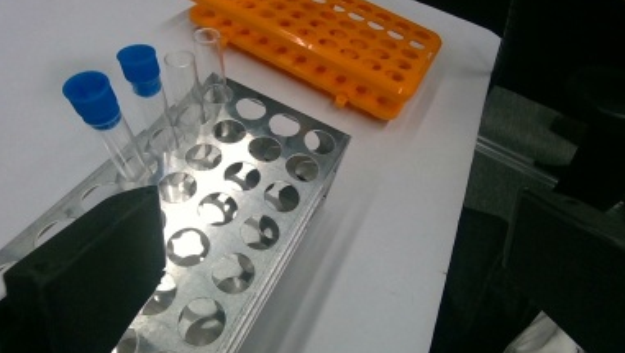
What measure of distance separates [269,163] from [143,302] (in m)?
0.121

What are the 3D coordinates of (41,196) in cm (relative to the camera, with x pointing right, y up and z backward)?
(-18.2, -1.3, -23.3)

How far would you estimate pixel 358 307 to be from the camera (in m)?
0.233

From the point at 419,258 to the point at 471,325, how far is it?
0.164m

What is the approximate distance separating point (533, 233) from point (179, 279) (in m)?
0.128

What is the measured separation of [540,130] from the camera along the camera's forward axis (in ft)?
4.801

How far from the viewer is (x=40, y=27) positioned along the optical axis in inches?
12.97

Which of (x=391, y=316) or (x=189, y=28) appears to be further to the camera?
(x=189, y=28)

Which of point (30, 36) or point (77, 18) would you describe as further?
point (77, 18)

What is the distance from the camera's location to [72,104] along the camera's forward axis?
128mm

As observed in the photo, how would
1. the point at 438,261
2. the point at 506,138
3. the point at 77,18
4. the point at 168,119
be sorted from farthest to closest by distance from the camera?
1. the point at 506,138
2. the point at 77,18
3. the point at 438,261
4. the point at 168,119

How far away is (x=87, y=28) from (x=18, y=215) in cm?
21.2

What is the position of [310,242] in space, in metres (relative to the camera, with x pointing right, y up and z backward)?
(-0.001, -0.047, -0.255)

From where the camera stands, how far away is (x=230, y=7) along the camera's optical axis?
328mm

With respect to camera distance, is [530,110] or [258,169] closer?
[258,169]

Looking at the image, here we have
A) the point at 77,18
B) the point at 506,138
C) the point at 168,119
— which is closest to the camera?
the point at 168,119

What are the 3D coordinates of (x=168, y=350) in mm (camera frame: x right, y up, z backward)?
(-54, -65, -131)

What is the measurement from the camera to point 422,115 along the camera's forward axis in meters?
0.365

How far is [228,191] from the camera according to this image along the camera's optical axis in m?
0.178

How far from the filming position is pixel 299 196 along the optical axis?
187mm

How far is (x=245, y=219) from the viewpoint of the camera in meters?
0.171

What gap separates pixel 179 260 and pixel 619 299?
0.143 metres

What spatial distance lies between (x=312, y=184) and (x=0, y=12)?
1.207 feet
